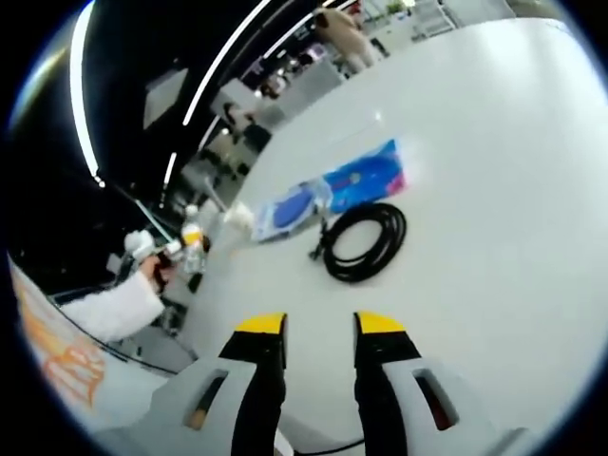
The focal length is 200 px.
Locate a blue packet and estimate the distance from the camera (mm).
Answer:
(365,177), 288 mm

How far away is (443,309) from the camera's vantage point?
0.13 metres

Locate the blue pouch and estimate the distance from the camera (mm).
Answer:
[289,210], 400 mm

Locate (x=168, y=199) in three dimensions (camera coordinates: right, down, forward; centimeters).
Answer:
(-345.3, -54.1, 381.2)

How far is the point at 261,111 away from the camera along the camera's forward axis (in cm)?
239.0

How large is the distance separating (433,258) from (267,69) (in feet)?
12.26

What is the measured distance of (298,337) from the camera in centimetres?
22.3

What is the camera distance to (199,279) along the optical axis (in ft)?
2.19

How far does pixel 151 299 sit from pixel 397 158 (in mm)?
513

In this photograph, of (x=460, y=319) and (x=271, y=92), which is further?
(x=271, y=92)

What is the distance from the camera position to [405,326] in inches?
5.92

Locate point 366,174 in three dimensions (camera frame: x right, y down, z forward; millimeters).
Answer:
(75, -71, 288)

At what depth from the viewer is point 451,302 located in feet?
0.43

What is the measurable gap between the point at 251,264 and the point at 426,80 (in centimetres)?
58.9

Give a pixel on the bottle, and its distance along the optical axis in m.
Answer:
(193, 242), 0.420 m

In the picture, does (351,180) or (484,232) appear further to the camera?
(351,180)

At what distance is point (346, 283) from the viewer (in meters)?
0.23

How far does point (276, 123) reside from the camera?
2.53 meters

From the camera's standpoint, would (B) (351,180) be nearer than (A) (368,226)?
No

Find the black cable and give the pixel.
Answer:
(365, 243)

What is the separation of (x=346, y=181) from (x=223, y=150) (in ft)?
15.06
